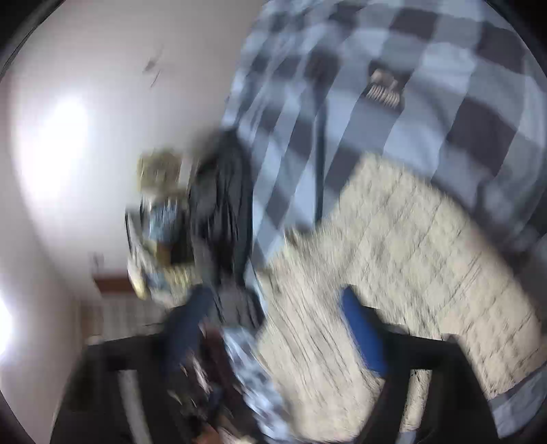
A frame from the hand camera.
What's the z-distance of the cream knitted garment at [393, 239] from the camera in centimeters? Reply in plain English.
Answer:
I'd estimate 19 centimetres.
What's the z-distance of the surface at [291, 173] from the camera in centimeters? Reply in plain English.
Answer:
I'd estimate 36 centimetres.
What's the z-distance of the checked bedcover at [393, 85] from the camera in centimeters? Reply in plain English.
Answer:
I'd estimate 18 centimetres.
What's the z-distance of the surface at [347, 248] from the camera in centimeters? Reply in plain English.
Answer:
I'd estimate 25 centimetres.
What's the z-distance of the surface at [244, 355] from the camera in centimeters? Reply in plain English.
Answer:
I'd estimate 59 centimetres.
What's the z-distance of the surface at [288, 386] from the camera in centimeters? Reply in plain English.
Answer:
I'd estimate 36 centimetres.
Distance from the checked bedcover at [393, 85] to the cream knitted garment at [393, 239] in centimeters? Reply in plain English.
Answer:
My estimate is 19 centimetres.
